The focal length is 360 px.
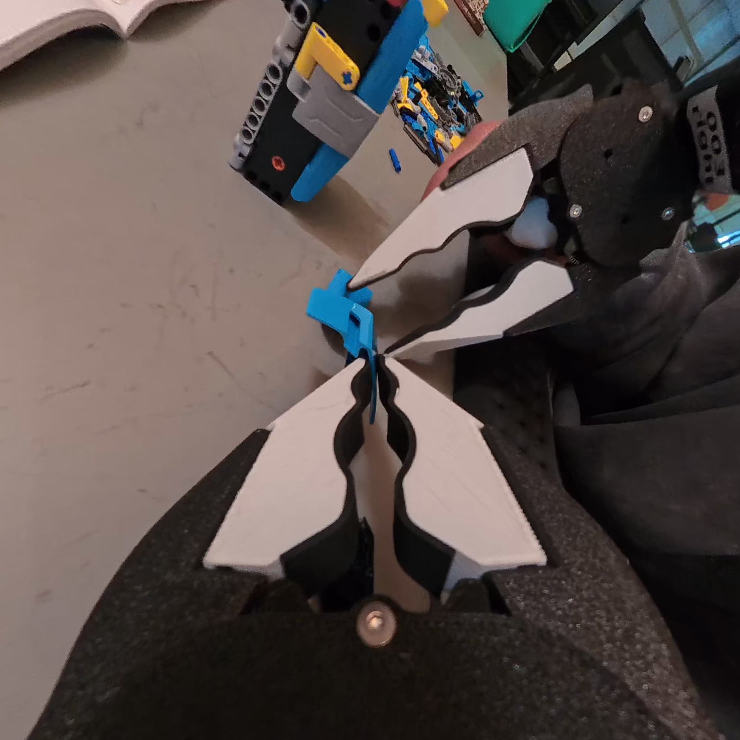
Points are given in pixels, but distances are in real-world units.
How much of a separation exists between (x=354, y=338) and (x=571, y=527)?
0.088 meters

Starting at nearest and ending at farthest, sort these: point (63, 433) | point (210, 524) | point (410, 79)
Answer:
point (210, 524)
point (63, 433)
point (410, 79)

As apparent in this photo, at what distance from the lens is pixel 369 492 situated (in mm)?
169

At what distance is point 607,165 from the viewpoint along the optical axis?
163 mm

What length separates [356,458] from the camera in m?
0.172

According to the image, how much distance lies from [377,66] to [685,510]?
31.0cm

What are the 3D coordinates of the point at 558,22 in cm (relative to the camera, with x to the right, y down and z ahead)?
(131.0, -238.8, 260.1)

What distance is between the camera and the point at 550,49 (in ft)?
8.905

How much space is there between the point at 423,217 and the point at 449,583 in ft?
0.516

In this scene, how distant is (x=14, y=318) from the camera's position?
117 millimetres

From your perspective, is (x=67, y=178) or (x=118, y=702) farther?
(x=67, y=178)

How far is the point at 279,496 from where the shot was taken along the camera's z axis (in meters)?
0.075

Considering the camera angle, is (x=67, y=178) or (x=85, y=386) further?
(x=67, y=178)

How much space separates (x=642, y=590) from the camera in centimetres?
5.6

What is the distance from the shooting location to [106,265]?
0.141 m

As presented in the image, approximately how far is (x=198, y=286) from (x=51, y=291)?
1.91 inches

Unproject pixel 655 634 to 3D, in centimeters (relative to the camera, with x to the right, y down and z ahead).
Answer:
(4.3, 4.0, 5.0)
